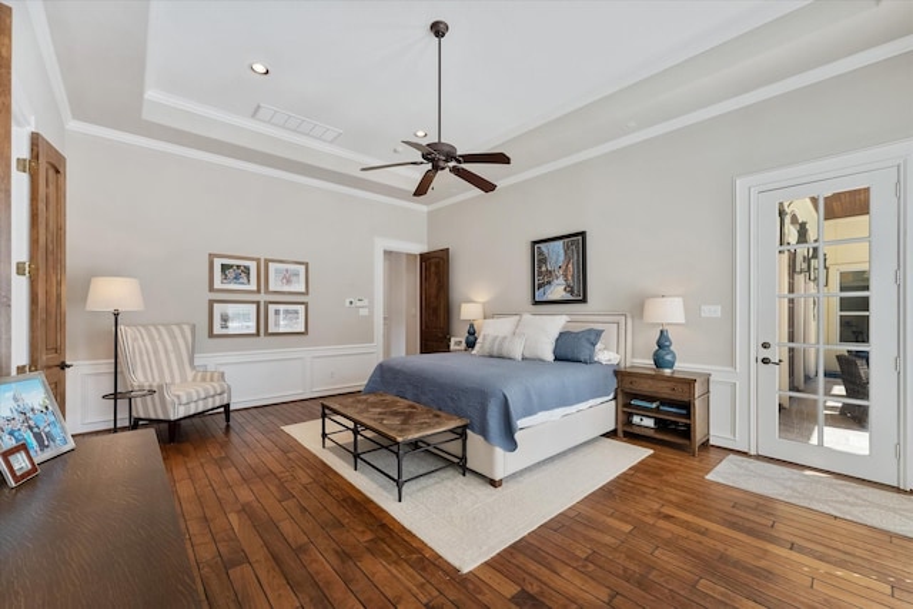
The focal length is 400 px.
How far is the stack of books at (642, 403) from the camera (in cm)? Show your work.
Opposite edges: (630, 402), (659, 405)
True span ≈ 27.7 cm
Apparent span = √((659 − 630)² + (405 − 402)²) = 29 px
Depth = focal length × true span / apparent span = 400 × 27.7 / 29 = 382.1 cm
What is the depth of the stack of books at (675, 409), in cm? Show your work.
Opposite edges: (658, 407), (688, 411)
True span ≈ 27.3 cm
Apparent span = √((688 − 658)² + (411 − 407)²) = 30 px
Depth = focal length × true span / apparent span = 400 × 27.3 / 30 = 364.0 cm
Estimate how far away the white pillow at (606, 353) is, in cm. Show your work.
Opposite edges: (595, 349), (618, 363)
True span ≈ 27.8 cm
Apparent span = √((618 − 595)² + (363 − 349)²) = 27 px
Depth = focal length × true span / apparent span = 400 × 27.8 / 27 = 411.9 cm
